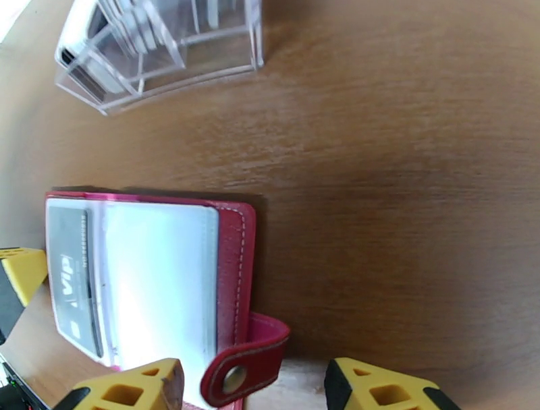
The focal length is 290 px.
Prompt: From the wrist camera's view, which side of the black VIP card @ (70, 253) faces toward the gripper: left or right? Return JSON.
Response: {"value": "right"}

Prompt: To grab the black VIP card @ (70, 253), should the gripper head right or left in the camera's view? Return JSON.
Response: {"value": "left"}

